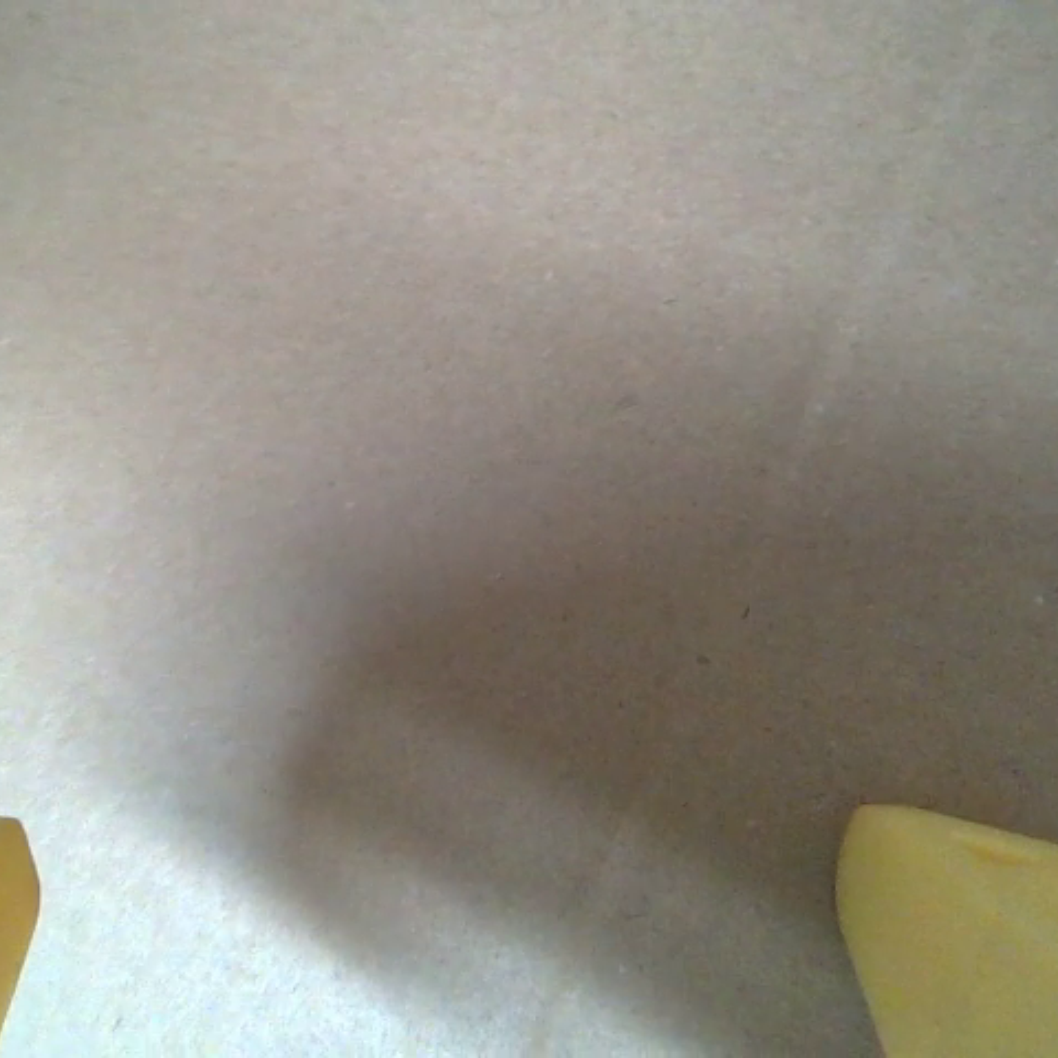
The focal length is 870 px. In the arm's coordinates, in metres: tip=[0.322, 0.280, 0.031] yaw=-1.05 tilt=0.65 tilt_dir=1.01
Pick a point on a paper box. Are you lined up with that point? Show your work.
Paper box: pixel (417, 331)
Spot straight below the gripper: (483, 821)
Error right in the picture ≈ -0.007 m
Error up in the picture ≈ 0.064 m
Picture right, in the arm's axes = (cos(yaw), sin(yaw)) = (cos(-1.05), sin(-1.05)) = (0.498, -0.867)
Picture up, in the arm's axes = (-sin(yaw), cos(yaw)) = (0.867, 0.498)
Move = error right · picture right + error up · picture up = -0.007 · (0.498, -0.867) + 0.064 · (0.867, 0.498) = (0.052, 0.038) m
Target = tip + move = (0.322, 0.280) + (0.052, 0.038) = (0.374, 0.318) m
Length of the move = √(0.052² + 0.038²) = 0.064 m
Lined up (within 0.02 m)? 0.064 ≥ 0.02, so no
